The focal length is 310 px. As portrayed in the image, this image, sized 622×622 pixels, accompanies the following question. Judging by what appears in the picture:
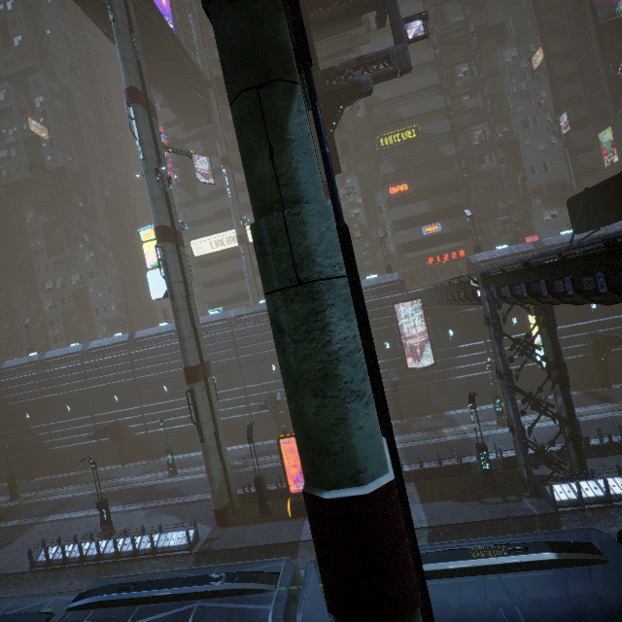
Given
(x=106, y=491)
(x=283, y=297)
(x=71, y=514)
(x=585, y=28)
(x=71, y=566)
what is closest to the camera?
(x=283, y=297)

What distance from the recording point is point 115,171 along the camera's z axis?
56.4 metres

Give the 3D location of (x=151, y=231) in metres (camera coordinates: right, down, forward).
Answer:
(-10.48, -5.19, 20.39)

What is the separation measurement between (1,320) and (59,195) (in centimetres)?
2477

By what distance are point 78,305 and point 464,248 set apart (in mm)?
60278

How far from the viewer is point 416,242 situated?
39.2m

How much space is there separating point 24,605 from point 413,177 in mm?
45334

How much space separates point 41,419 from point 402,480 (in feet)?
154

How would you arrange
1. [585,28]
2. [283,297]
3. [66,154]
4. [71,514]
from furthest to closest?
[66,154], [585,28], [71,514], [283,297]

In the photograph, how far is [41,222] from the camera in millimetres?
51625

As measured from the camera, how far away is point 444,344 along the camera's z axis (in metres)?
29.6

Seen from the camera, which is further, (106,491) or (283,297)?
(106,491)

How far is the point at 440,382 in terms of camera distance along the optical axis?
29.5m

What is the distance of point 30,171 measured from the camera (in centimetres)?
4497

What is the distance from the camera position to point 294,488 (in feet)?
68.3

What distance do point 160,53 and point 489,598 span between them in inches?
1907

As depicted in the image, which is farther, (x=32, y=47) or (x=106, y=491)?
(x=32, y=47)

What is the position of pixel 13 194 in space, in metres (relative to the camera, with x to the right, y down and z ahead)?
(-50.08, -19.52, 52.28)

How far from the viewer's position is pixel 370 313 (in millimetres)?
30344

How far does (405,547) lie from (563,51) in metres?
60.8

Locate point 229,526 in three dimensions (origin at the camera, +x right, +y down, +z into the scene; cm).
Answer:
(-504, 1337, 1931)

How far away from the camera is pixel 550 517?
49.0ft

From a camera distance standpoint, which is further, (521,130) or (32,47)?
(32,47)
